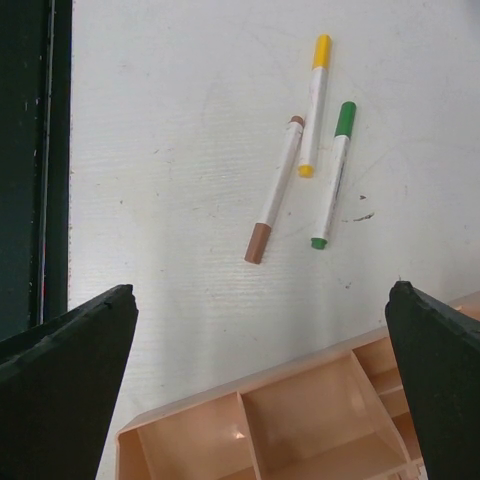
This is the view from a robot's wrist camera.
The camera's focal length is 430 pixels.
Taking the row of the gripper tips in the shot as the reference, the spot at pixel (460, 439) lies below it.
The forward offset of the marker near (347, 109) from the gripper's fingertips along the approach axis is 22.5 centimeters.
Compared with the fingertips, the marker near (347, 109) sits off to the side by 6.8 centimeters right.
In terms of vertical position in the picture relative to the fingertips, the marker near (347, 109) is further up.
